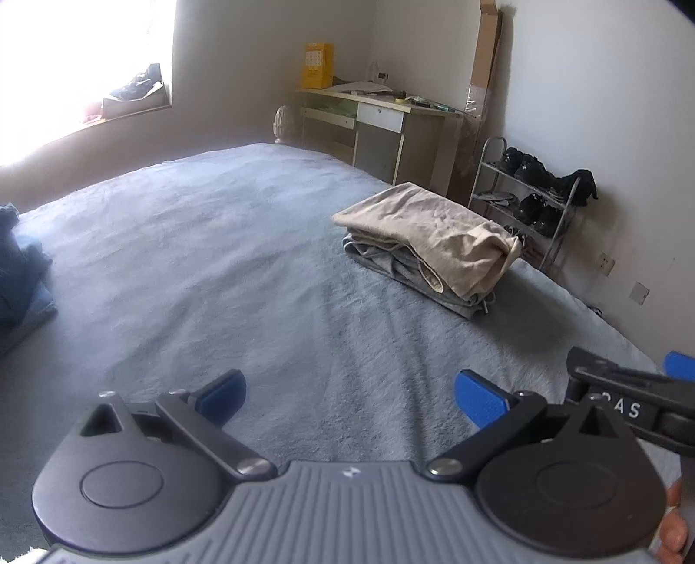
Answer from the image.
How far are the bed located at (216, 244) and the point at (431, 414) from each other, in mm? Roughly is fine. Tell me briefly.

Best guess: 423mm.

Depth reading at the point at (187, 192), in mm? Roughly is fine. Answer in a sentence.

That's 672mm.

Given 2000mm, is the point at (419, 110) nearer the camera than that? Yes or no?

yes

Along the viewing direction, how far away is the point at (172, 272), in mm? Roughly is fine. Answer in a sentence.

Its depth is about 441mm.

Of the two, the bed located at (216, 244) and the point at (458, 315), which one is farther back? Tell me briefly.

Probably the bed located at (216, 244).

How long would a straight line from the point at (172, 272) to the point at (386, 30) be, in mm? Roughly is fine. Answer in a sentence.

That's roughly 2143mm.

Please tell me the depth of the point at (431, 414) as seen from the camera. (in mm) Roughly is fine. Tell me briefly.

Looks like 307mm.

